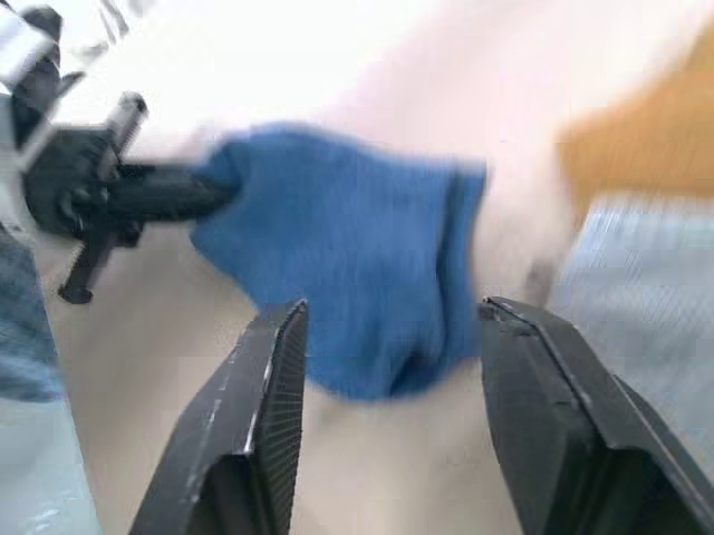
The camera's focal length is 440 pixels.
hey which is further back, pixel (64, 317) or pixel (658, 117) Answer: Pixel (64, 317)
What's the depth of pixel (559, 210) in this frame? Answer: ~14.7cm
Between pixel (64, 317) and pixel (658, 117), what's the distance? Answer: ~30.8cm
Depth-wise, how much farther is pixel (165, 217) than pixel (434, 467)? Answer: ~8.8cm
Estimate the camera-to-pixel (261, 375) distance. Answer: ~6.8cm
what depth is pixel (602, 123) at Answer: ~15.2cm
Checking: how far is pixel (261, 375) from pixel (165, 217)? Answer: ~17.0cm
